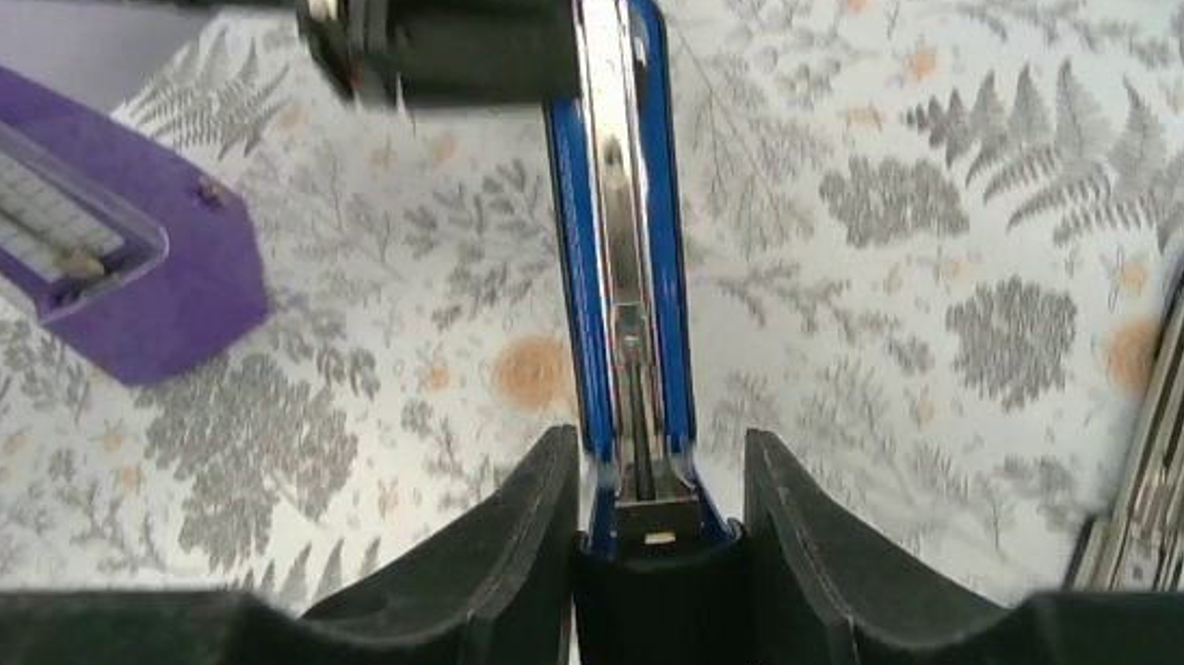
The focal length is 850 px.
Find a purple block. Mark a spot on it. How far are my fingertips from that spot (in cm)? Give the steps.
Where the fingertips would meet: at (668, 450), depth ≈ 14.9 cm
Purple block: at (178, 297), depth ≈ 43.5 cm
Forward = object depth - fingertip depth = 43.5 - 14.9 = 28.6 cm
Right of the fingertips ≈ -25.5 cm
Down from the fingertips ≈ -4.1 cm
Total distance = sqrt(forward^2 + right^2 + down^2) = sqrt(28.6^2 + (-25.5)^2 + (-4.1)^2) = 38.5 cm
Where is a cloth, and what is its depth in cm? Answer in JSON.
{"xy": [927, 300], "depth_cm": 40.0}
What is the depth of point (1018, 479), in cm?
36.1
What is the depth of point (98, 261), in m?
0.415
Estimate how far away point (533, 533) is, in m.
0.096
